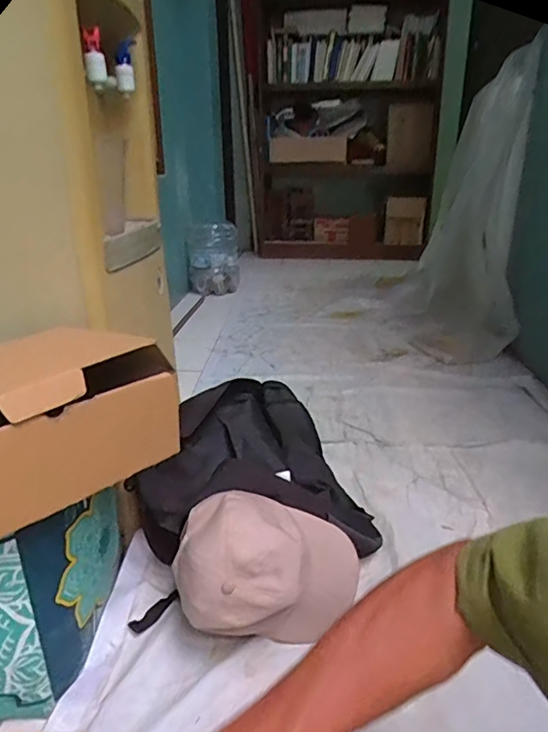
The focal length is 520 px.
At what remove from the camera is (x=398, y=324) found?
1952 millimetres

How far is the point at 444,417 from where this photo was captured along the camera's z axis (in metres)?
1.331

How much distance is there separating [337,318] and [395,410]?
808 millimetres

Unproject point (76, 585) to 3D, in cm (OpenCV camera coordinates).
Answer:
(-23.8, 26.5, 63.2)

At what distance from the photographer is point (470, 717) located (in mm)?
593

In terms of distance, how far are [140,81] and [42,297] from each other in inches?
16.16

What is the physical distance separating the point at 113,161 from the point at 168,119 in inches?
62.01

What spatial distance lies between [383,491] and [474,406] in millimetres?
479

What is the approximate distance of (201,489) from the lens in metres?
0.783

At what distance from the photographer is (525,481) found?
40.96 inches

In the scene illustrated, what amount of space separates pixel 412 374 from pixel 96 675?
1.202 meters

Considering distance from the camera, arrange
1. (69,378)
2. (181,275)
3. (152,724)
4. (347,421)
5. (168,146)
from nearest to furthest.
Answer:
(69,378), (152,724), (347,421), (168,146), (181,275)

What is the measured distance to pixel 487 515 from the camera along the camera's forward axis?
92.9 cm

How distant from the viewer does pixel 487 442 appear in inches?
46.44

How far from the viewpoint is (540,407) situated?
131.7 cm

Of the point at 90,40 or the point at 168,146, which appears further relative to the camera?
the point at 168,146

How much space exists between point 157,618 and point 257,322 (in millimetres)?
1436

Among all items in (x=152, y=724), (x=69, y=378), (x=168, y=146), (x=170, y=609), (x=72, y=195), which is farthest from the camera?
(x=168, y=146)

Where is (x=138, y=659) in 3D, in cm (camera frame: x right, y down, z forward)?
(-17.8, 38.8, 69.1)

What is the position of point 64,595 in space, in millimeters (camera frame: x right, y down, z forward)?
(-246, 269, 614)

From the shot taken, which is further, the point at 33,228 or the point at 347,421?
the point at 347,421

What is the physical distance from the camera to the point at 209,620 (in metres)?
0.644

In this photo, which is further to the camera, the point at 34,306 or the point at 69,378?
the point at 34,306
